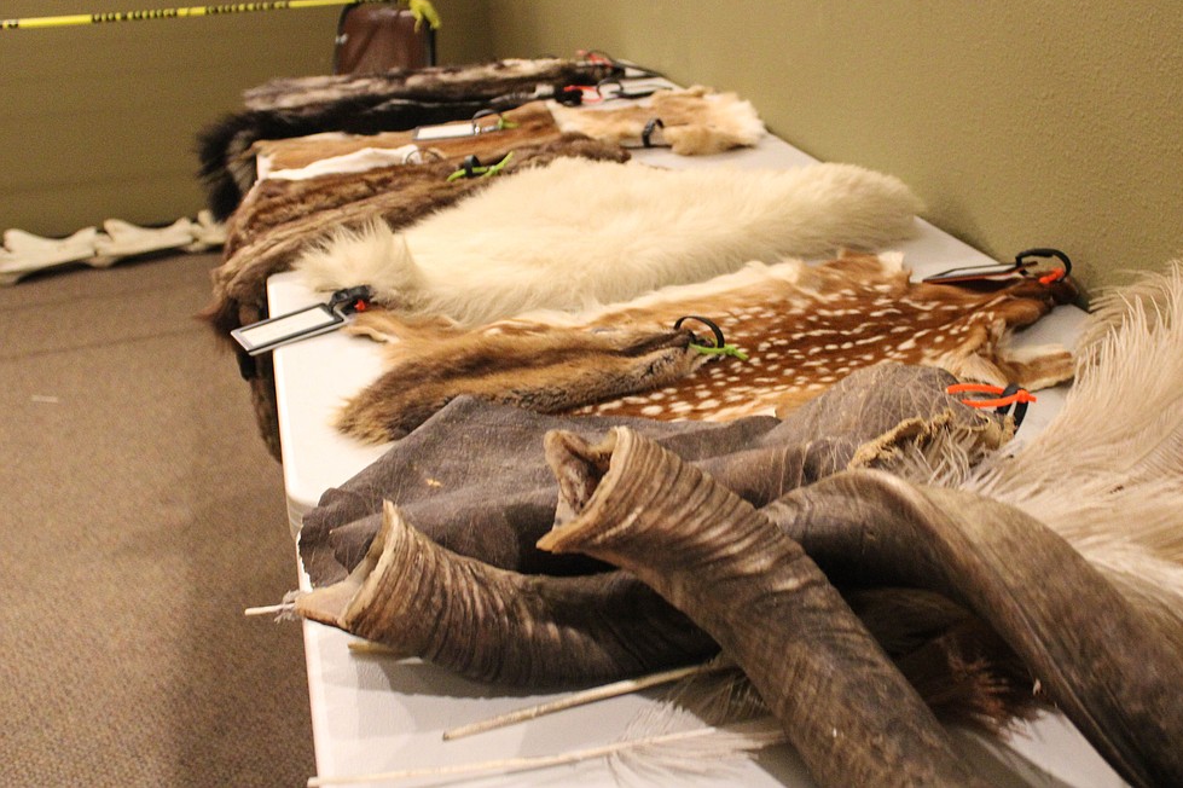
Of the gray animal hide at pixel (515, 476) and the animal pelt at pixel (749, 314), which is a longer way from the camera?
The animal pelt sits farther back.
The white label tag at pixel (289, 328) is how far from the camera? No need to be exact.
Close to 145 cm.
